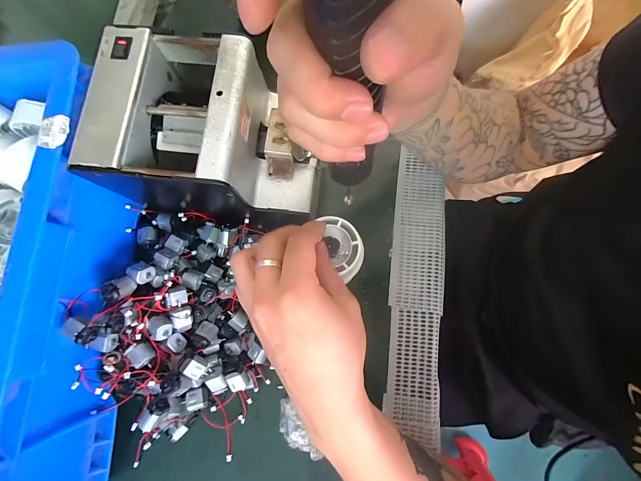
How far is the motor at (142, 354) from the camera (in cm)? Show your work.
Edge pixels: (128, 361), (154, 349)
True size ≈ 2.7 cm
Size in pixels = √((154 − 128)² + (361 − 349)²) = 29 px
Focal length ≈ 290 px
Distance = focal length × true size / size in pixels = 290 × 2.7 / 29 = 27.0 cm
